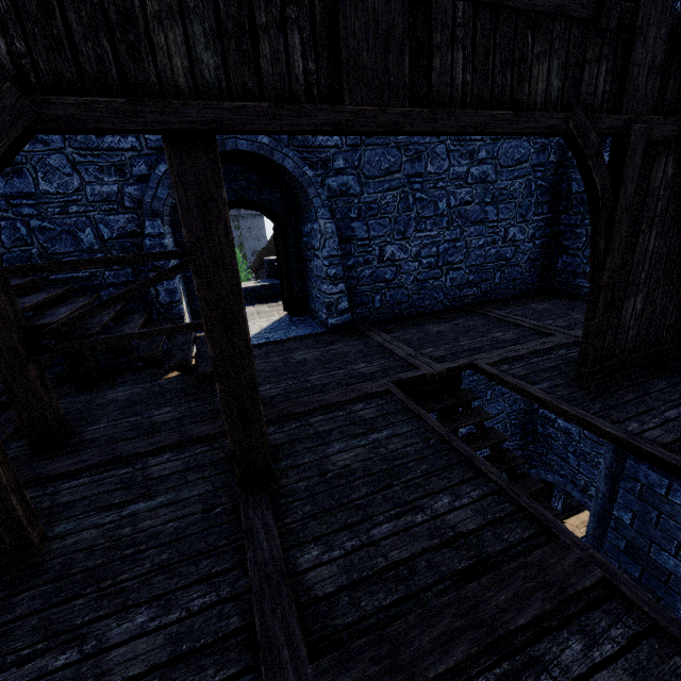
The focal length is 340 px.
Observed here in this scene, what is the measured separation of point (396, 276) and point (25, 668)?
7.54 m

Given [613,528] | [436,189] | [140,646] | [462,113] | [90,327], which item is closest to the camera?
[140,646]

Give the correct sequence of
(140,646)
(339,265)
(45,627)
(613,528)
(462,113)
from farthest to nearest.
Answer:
(339,265) → (613,528) → (462,113) → (45,627) → (140,646)

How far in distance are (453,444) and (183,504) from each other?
2758 millimetres

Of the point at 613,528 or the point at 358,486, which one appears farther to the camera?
the point at 613,528

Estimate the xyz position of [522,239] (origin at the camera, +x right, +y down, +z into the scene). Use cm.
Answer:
(478, -263, 892)

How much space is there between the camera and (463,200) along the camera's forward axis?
314 inches

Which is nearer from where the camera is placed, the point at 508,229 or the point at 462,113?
the point at 462,113

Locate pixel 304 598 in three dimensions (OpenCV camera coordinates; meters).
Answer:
(-0.24, 1.75, 2.31)

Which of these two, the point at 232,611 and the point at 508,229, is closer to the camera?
the point at 232,611

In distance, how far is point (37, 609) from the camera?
2375mm

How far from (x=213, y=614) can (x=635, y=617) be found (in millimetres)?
2645

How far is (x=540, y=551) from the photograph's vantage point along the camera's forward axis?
2.47 m

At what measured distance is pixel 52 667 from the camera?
2.04 meters

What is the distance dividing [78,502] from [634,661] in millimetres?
4401

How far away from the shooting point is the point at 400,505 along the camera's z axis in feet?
9.82

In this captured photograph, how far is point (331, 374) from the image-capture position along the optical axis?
18.5 ft

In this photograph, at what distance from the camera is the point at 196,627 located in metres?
2.19

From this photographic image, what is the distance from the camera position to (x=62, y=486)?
3.53 m

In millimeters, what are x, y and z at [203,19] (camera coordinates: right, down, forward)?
(-846, -1986, 2107)

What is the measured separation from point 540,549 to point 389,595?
1153mm

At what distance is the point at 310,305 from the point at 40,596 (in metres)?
6.85

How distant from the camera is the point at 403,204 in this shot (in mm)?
7480
